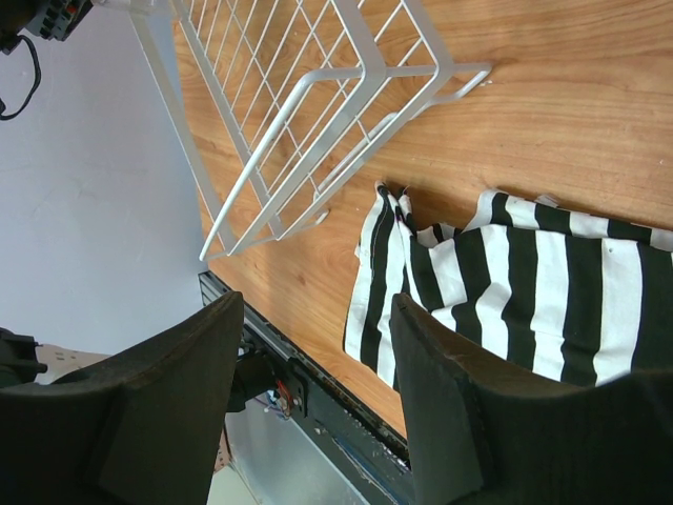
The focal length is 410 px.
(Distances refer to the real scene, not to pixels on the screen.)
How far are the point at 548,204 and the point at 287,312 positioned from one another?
1.349ft

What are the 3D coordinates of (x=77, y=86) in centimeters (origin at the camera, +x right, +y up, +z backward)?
(-40.6, 25.8, -64.1)

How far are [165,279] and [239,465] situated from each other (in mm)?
571

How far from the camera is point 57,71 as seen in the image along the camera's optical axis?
620mm

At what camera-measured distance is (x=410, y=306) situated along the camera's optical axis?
12.7 cm

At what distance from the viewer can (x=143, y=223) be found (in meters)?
0.774

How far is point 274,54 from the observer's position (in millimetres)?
441

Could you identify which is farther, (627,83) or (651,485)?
(627,83)

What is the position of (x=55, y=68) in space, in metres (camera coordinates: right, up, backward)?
(-0.425, 0.276, -0.618)

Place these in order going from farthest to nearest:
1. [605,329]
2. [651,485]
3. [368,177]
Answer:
[368,177], [605,329], [651,485]

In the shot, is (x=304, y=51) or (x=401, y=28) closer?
(x=401, y=28)

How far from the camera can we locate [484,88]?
263 millimetres

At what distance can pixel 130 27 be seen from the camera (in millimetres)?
653

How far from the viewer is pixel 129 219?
2.480ft

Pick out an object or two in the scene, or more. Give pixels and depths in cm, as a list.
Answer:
- table (568, 105): 22.6 cm
- cloth (526, 295): 26.1 cm

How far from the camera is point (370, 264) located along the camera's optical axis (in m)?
0.381

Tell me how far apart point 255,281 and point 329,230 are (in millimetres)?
249

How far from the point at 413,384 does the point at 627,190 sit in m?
0.183
